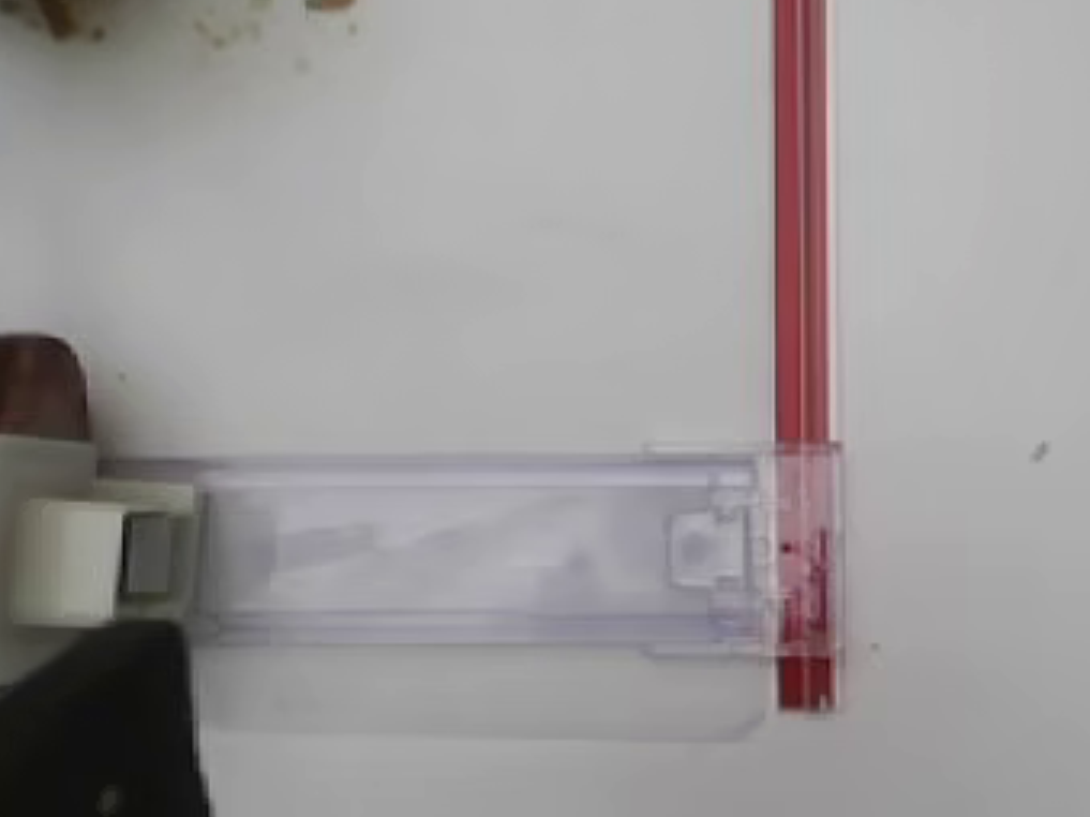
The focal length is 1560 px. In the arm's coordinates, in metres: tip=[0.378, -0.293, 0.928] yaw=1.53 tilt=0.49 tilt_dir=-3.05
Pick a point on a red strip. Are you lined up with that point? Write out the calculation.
Red strip: pixel (808, 680)
Spot straight below the gripper: (794, 589)
Error right in the picture ≈ 0.003 m
Error up in the picture ≈ -0.016 m
Picture right, in the arm's axes = (cos(yaw), sin(yaw)) = (cos(1.53), sin(1.53)) = (0.041, 0.999)
Picture up, in the arm's axes = (-sin(yaw), cos(yaw)) = (-0.999, 0.041)
Move = error right × picture right + error up × picture up = 0.003 × (0.041, 0.999) + (-0.016) × (-0.999, 0.041) = (0.016, 0.002) m
New position = tip + move = (0.378, -0.293) + (0.016, 0.002) = (0.394, -0.291) m
Distance to move = √(0.016² + 0.002²) = 0.016 m
Lined up (within 0.02 m)? 0.016 < 0.02, so yes
